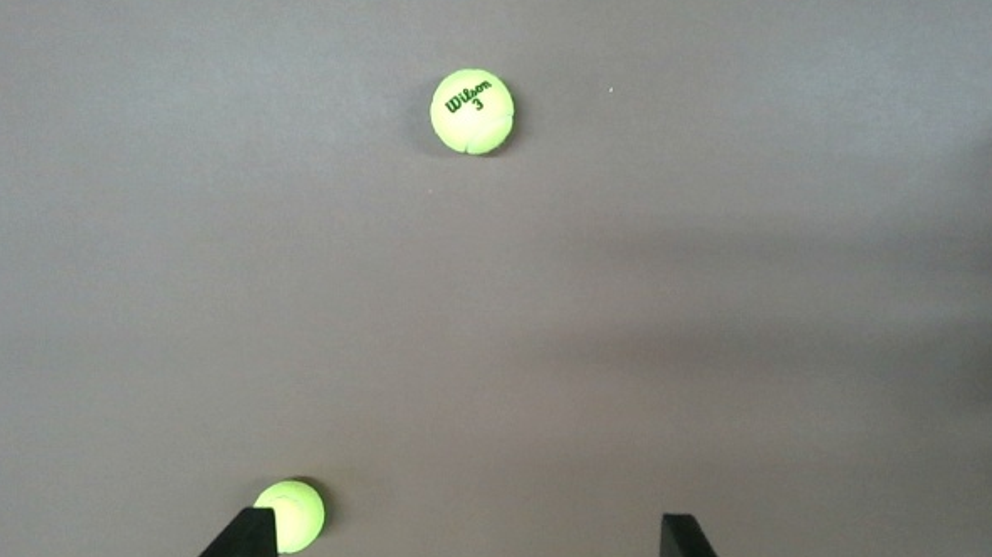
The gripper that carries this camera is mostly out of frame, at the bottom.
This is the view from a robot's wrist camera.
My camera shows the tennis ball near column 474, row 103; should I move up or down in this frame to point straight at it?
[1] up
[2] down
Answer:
[1]
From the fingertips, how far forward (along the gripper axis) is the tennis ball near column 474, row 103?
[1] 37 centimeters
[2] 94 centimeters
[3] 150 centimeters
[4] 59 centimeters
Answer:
[1]
